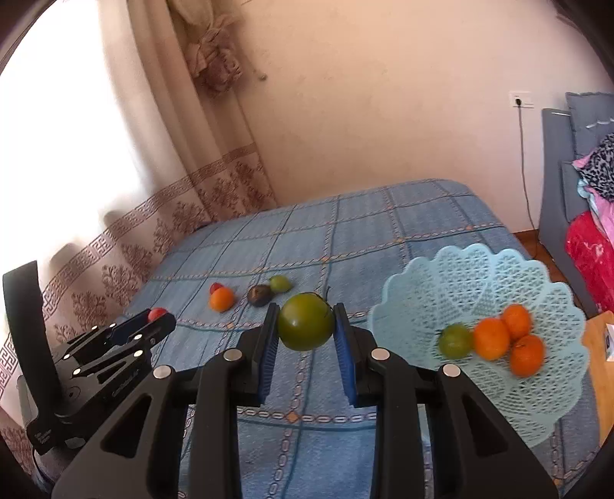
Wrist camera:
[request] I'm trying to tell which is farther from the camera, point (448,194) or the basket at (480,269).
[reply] point (448,194)
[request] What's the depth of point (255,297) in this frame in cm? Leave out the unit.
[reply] 33.5
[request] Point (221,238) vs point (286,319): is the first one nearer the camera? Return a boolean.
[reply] False
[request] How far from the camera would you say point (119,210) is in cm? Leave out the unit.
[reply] 53.0
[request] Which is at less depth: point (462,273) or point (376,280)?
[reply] point (462,273)
